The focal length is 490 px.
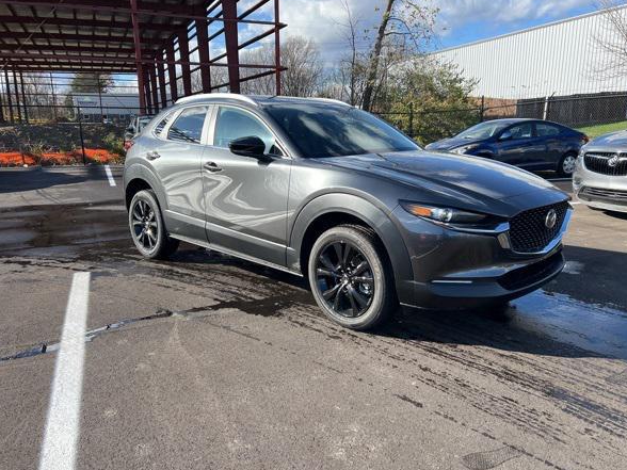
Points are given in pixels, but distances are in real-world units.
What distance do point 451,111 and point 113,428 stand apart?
20.4m

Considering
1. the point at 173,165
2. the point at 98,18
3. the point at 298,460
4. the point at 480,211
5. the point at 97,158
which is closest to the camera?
the point at 298,460

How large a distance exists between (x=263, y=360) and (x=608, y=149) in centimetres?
628

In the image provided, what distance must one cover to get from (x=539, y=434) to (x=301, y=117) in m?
3.09

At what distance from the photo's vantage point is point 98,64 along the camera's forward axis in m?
31.8

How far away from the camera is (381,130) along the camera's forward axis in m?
4.86

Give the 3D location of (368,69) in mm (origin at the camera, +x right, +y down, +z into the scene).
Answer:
(2660, -7984, 23873)

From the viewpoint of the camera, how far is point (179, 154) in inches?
196

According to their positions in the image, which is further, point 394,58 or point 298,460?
point 394,58

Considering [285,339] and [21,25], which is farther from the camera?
[21,25]

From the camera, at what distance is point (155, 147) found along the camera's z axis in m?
5.35

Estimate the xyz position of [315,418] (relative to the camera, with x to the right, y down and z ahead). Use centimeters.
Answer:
(1, 96, 257)

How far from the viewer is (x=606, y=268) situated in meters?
5.01

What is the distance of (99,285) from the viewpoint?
474 centimetres

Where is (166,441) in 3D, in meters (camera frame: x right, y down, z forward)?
(-0.70, 1.00, 2.38)

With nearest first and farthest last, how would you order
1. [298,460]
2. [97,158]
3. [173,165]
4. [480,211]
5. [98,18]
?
[298,460], [480,211], [173,165], [97,158], [98,18]

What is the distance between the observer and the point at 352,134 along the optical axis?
4.48m

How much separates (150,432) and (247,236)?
206 cm

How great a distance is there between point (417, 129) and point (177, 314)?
18.4 m

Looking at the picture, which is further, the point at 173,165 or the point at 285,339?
the point at 173,165

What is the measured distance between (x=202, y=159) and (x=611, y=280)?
159 inches

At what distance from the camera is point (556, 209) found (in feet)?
11.9

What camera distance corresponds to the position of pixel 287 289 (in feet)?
14.9
